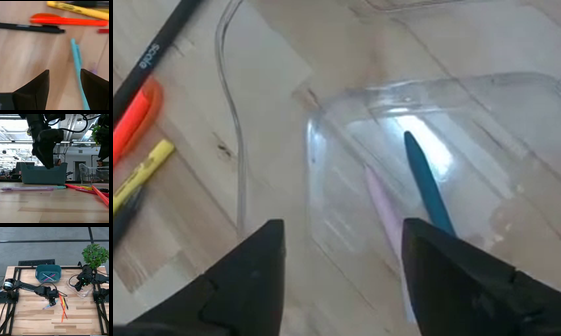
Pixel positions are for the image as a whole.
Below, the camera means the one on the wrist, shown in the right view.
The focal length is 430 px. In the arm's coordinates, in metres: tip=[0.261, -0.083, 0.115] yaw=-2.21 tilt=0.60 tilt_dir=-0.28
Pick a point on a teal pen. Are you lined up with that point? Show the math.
Teal pen: at (427, 190)
Going straight down, the gripper lands at: (377, 241)
Gap right in the picture ≈ 0.027 m
Gap up in the picture ≈ 0.027 m
Picture right, in the arm's axes = (cos(yaw), sin(yaw)) = (cos(-2.21), sin(-2.21)) = (-0.597, -0.803)
Picture up, in the arm's axes = (-sin(yaw), cos(yaw)) = (0.803, -0.597)
Move = gap right * picture right + gap up * picture up = 0.027 * (-0.597, -0.803) + 0.027 * (0.803, -0.597) = (0.006, -0.038) m
Target = tip + move = (0.261, -0.083) + (0.006, -0.038) = (0.267, -0.121) m
Distance to move = sqrt(0.006^2 + (-0.038)^2) = 0.038 m
Lined up (within 0.02 m)? 0.038 >= 0.02, so no
